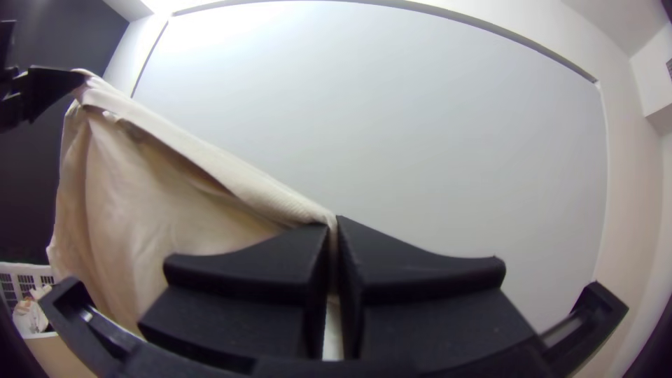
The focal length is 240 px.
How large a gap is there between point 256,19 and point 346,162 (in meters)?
0.529

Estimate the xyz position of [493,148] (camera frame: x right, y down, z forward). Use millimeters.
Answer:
(352, -26, 458)

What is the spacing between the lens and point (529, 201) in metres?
0.425

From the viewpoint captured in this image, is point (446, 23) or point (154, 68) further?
point (154, 68)

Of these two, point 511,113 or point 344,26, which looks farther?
point 344,26

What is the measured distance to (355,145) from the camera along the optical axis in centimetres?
51.0

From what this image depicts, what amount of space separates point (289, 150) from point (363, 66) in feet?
0.867

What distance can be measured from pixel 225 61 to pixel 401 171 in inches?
22.49

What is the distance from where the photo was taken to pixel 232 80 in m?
0.594

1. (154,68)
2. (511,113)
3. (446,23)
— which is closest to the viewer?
(511,113)

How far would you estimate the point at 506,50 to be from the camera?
0.491 metres

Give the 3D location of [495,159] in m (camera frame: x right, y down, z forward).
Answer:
(0.354, -0.001, 0.454)

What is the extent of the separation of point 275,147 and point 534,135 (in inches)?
25.11

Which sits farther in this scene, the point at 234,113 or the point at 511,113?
the point at 234,113

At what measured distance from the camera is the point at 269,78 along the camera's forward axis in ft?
1.883

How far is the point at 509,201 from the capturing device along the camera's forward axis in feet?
1.426

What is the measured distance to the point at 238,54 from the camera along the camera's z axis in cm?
60.7

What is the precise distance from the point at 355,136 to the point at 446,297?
48.2 centimetres

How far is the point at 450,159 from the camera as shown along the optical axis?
47.2 centimetres

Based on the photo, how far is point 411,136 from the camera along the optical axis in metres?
0.494

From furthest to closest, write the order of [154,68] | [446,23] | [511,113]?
1. [154,68]
2. [446,23]
3. [511,113]

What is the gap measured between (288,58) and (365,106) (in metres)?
0.244

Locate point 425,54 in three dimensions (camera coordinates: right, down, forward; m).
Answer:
(0.219, -0.261, 0.521)
